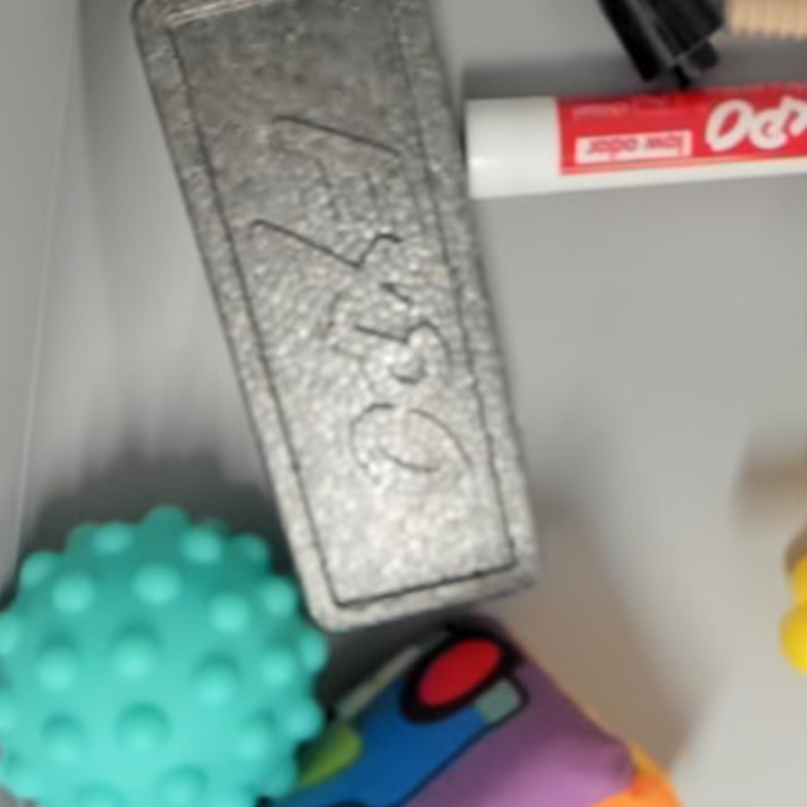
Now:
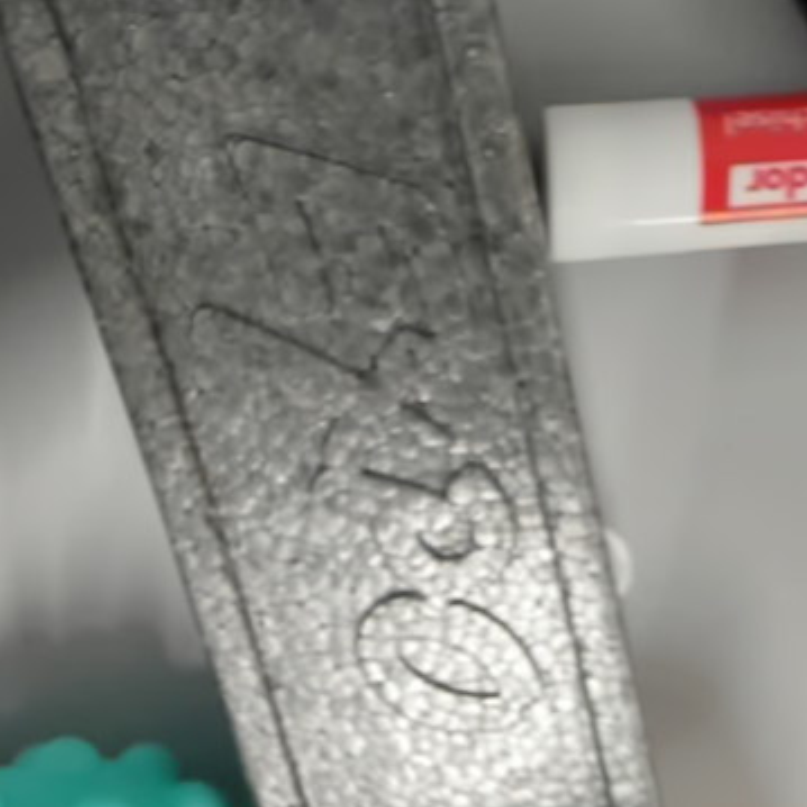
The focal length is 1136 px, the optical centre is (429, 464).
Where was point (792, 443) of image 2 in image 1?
[626, 319]
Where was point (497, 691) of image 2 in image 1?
[438, 468]
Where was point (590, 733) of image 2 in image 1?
[495, 494]
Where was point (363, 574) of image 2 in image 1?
[355, 393]
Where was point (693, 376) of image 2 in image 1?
[562, 274]
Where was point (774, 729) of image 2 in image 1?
[619, 512]
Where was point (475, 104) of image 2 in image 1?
[424, 99]
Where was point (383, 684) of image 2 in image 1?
[367, 464]
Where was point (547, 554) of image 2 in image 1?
[469, 379]
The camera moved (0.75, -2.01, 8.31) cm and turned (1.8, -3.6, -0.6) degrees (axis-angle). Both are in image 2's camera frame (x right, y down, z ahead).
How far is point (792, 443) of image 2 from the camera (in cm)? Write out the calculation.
In image 1: (626, 319)
Lens distortion: small
Corrected for the turn = (626, 319) rotated by (-1.8, 3.6, 0.6) degrees = (701, 356)
Shift in x = 701 - 792 = -91 px
Pixels from centre = 701 - 429 = 272 px
Depth = (focal length × move right - pixels from centre × move ahead) / shift = (1136 × 0.75 - 272 × 8.31) / (-91) = (852 - 2260.32) / (-91) = -1408.32 / (-91) = 15.5 cm
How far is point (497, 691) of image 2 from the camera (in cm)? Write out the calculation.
In image 1: (438, 468)
Lens distortion: small
Corrected for the turn = (438, 468) rotated by (-1.8, 3.6, 0.6) degrees = (509, 504)
Shift in y = 504 - 691 = -187 px
Pixels from centre = 504 - 464 = 40 px
Depth = (focal length × move down - pixels from centre × move ahead) / shift = (1136 × (-2.01) - 40 × 8.31) / (-187) = (-2283.36 - 332.4) / (-187) = -2615.76 / (-187) = 14.0 cm
